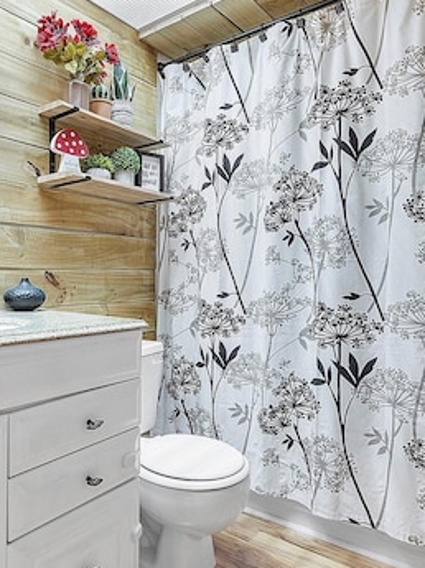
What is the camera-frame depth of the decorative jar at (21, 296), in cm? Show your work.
Opposite edges: (2, 295), (46, 295)
True size parallel to the image plane ≈ 14.7 cm
Size in the image = 46 − 2 = 44 px
Focal length ≈ 450 px
Depth = focal length × true size / size in the image = 450 × 14.7 / 44 = 150.3 cm
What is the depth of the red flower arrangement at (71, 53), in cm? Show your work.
Opposite edges: (36, 20), (106, 76)
True size parallel to the image plane ≈ 32.9 cm
Size in the image = √((106 − 36)² + (76 − 20)²) = 90 px
Depth = focal length × true size / size in the image = 450 × 32.9 / 90 = 164.5 cm
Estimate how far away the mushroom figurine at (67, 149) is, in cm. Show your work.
Opposite edges: (69, 129), (69, 174)
True size parallel to the image plane ≈ 16.6 cm
Size in the image = 174 − 129 = 45 px
Depth = focal length × true size / size in the image = 450 × 16.6 / 45 = 166.0 cm
